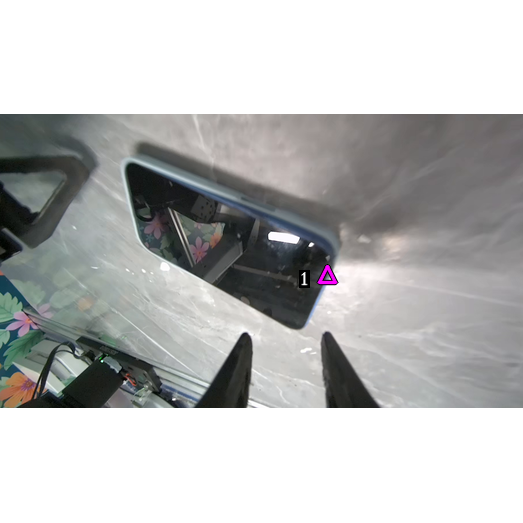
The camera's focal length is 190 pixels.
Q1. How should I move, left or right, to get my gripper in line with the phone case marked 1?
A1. Right

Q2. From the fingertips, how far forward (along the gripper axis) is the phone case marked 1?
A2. 1.4 in

